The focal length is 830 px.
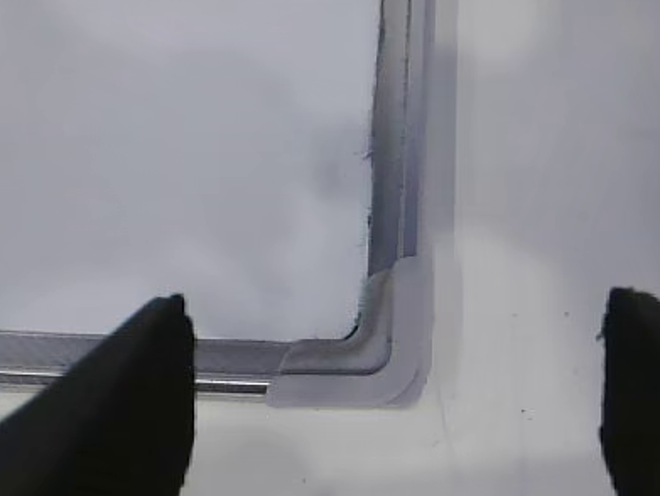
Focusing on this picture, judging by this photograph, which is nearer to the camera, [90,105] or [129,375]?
[129,375]

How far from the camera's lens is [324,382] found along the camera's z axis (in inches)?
10.37

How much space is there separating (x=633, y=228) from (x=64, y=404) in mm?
241

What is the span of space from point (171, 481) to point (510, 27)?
0.248 metres

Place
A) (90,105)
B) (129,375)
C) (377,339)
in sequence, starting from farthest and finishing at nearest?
(90,105) → (377,339) → (129,375)

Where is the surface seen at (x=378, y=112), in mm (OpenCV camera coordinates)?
(18, -49, 297)

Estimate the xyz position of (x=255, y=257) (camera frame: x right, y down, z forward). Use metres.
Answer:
(-0.025, 0.003, 0.286)

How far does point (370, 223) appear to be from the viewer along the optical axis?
0.286m

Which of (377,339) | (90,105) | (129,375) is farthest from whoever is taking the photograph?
(90,105)

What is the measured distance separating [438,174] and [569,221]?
50mm

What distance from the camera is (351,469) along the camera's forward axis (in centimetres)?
27.5

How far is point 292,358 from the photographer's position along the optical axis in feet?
0.886

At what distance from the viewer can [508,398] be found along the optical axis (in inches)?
10.92

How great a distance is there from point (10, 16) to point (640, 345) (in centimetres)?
28.8

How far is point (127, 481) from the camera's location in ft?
0.320

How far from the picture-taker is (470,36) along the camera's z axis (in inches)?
12.32

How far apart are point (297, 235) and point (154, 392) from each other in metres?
0.182

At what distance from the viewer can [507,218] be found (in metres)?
0.293

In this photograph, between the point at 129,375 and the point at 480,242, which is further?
the point at 480,242

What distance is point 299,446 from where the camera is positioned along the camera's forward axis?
278mm

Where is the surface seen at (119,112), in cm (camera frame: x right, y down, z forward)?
(-7.6, -5.0, 30.7)

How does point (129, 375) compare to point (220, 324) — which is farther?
point (220, 324)

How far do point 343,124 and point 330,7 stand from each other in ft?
0.164
